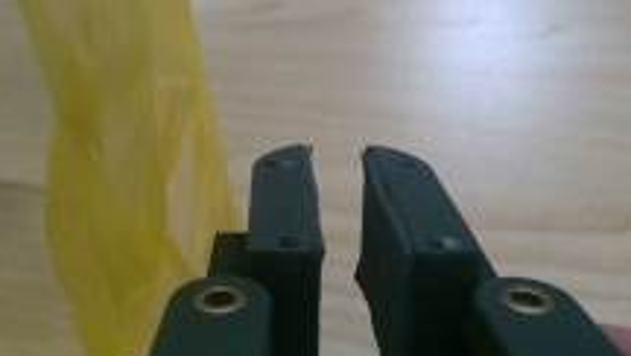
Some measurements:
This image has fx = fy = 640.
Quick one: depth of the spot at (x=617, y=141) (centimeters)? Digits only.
22.3
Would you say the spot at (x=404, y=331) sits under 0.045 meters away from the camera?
no
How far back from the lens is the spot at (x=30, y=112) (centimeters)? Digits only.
23.1
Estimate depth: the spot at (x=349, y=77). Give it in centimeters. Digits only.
24.6
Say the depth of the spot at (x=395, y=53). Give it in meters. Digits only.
0.256
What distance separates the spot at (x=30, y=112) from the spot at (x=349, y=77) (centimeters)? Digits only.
12.1
